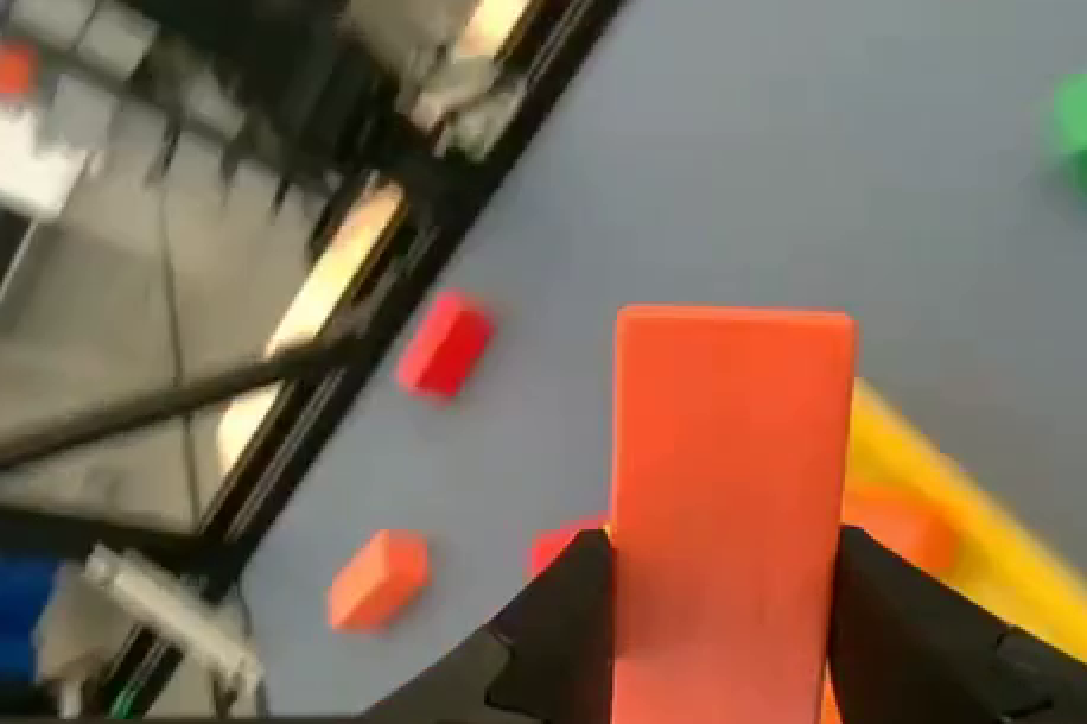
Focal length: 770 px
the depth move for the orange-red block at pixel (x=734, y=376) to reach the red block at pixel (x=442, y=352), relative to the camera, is farther
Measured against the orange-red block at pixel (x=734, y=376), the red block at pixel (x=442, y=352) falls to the left in the image.
